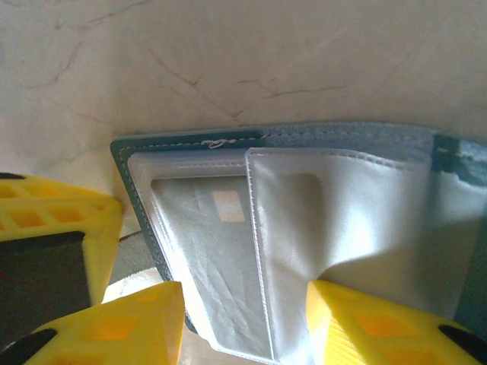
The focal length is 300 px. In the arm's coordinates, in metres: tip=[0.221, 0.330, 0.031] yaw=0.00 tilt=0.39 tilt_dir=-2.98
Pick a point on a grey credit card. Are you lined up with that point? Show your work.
Grey credit card: at (209, 252)
Where the gripper would land: (256, 272)
Error right in the image ≈ -0.018 m
Error up in the image ≈ 0.002 m
Image right, in the arm's axes = (cos(yaw), sin(yaw)) = (cos(0.00), sin(0.00)) = (1.000, 0.000)
Image up, in the arm's axes = (-sin(yaw), cos(yaw)) = (0.000, 1.000)
Move = error right × image right + error up × image up = -0.018 × (1.000, 0.000) + 0.002 × (0.000, 1.000) = (-0.018, 0.002) m
Target = tip + move = (0.221, 0.330) + (-0.018, 0.002) = (0.203, 0.332) m
Length of the move = √((-0.018)² + 0.002²) = 0.018 m
Lined up (within 0.02 m)? 0.018 < 0.02, so yes
